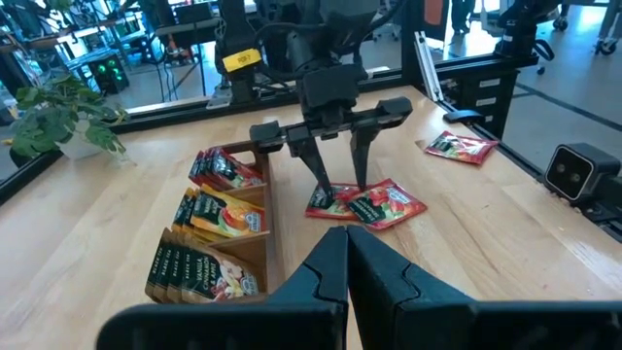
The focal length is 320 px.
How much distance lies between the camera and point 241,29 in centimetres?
57.8

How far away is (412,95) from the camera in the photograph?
62.4 cm

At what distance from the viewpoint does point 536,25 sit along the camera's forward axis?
64.6 centimetres

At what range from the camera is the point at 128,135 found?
65.7 cm

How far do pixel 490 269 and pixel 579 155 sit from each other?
0.481 feet

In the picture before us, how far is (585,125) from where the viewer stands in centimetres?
192.6

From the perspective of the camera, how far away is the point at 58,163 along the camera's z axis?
58.2 cm

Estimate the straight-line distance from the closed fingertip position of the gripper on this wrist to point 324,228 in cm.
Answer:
22.8

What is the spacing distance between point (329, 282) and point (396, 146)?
16.49 inches

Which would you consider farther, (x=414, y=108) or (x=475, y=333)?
(x=414, y=108)

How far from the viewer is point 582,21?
369.0 centimetres

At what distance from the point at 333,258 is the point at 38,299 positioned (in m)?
0.368

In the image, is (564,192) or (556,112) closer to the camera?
(564,192)

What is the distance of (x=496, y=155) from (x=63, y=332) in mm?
500

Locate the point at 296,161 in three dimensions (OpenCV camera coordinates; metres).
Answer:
(-0.024, -0.024, 0.463)

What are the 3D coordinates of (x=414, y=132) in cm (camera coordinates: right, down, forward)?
(15.7, -7.1, 49.0)

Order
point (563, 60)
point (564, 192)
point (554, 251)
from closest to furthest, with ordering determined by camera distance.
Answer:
1. point (554, 251)
2. point (564, 192)
3. point (563, 60)

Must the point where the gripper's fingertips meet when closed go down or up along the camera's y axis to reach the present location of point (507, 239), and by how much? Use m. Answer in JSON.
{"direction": "down", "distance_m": 0.037}

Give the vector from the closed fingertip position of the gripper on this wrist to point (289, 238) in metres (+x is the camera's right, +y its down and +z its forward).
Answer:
(-0.036, 0.044, 0.220)

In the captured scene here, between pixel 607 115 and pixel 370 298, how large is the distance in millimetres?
2716

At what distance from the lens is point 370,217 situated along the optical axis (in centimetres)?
33.0

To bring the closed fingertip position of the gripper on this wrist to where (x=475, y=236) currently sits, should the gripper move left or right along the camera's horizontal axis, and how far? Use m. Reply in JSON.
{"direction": "right", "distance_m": 0.143}

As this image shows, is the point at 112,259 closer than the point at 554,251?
No

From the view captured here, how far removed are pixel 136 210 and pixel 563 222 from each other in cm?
48.5

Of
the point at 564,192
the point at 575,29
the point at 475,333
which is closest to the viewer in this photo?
the point at 475,333

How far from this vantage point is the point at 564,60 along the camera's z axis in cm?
293.3

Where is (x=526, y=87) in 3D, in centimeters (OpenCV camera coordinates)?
(172.5, -73.3, 253.0)
